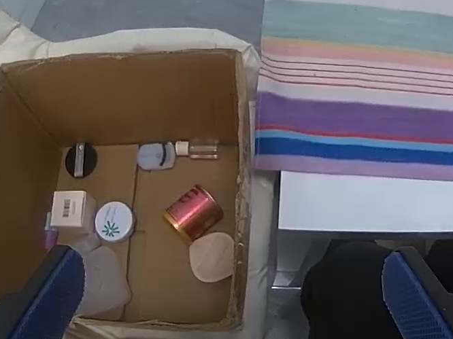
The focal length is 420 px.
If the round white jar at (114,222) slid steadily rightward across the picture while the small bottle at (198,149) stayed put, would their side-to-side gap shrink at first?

Yes.

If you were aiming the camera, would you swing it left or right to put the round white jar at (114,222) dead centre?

Left.

